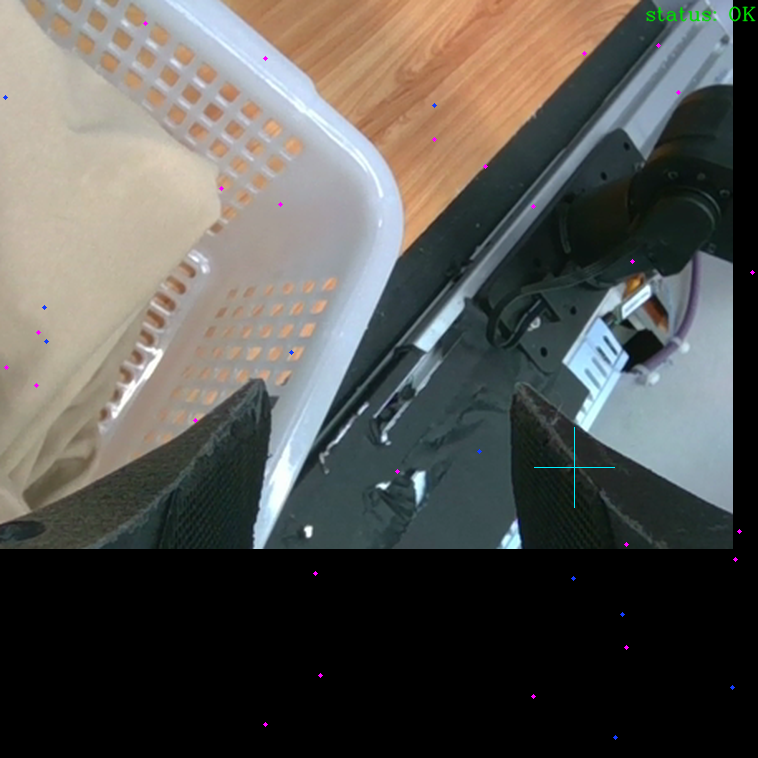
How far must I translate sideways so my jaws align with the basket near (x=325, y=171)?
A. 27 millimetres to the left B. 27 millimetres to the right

A

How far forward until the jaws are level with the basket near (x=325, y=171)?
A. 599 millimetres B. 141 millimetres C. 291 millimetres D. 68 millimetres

B

